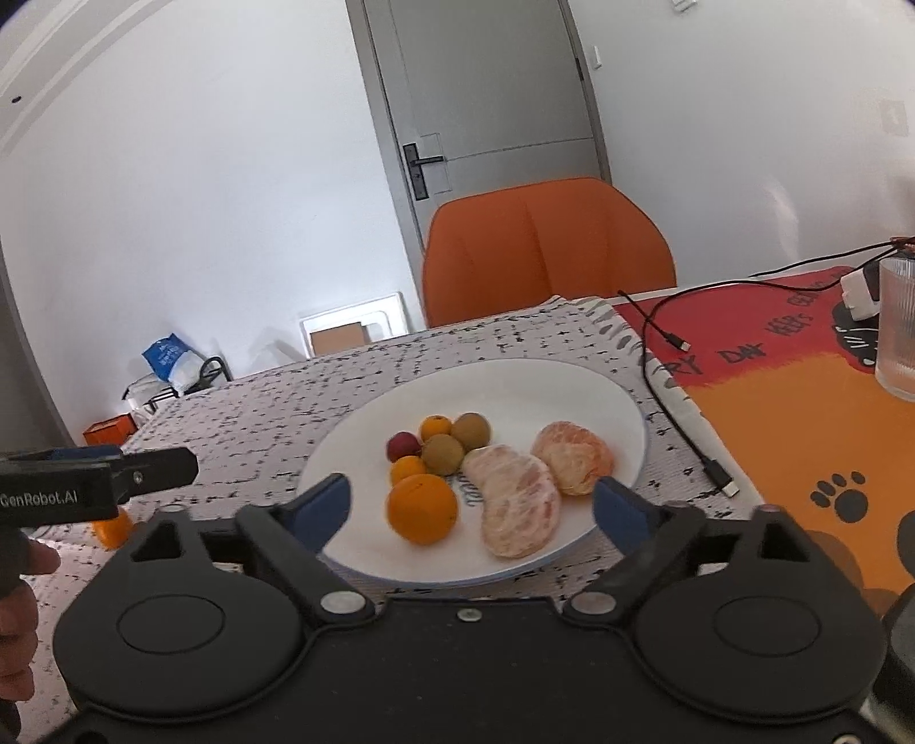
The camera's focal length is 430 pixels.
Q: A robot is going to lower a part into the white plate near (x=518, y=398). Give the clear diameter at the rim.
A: Around 7.5 inches
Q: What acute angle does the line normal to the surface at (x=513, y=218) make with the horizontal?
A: Around 28 degrees
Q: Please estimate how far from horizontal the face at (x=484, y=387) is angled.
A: Around 39 degrees
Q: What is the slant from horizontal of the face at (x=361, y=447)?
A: Around 39 degrees
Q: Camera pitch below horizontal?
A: Around 24 degrees
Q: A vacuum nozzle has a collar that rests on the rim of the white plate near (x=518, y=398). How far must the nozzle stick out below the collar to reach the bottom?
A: Around 1.4 inches
